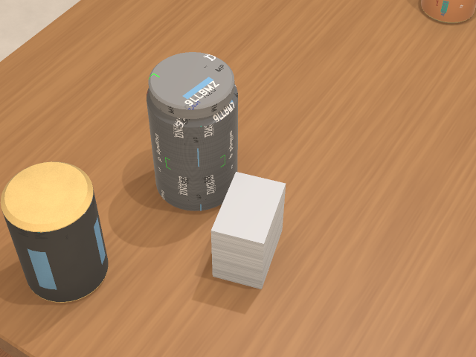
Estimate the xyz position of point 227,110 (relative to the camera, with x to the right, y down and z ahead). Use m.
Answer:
(-0.009, -0.059, 0.675)

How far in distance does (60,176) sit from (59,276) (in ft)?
0.278

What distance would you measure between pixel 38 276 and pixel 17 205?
72 millimetres

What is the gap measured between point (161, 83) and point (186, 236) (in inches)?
5.98

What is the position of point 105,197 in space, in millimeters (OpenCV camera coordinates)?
(-131, 19, 767)

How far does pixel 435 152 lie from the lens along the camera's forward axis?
0.810 meters

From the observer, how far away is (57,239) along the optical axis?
0.617m

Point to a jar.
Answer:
[193,129]

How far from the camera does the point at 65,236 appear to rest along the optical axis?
61.8 centimetres

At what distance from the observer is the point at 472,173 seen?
0.790 metres

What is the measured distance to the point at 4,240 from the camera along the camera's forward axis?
2.400 feet

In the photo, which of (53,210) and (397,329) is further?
(397,329)

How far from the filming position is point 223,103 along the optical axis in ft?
2.181

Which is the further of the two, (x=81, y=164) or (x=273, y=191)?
(x=81, y=164)

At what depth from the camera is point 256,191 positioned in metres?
0.684

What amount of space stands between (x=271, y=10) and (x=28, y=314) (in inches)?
19.36

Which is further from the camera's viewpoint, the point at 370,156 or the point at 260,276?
the point at 370,156

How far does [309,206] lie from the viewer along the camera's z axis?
0.761m
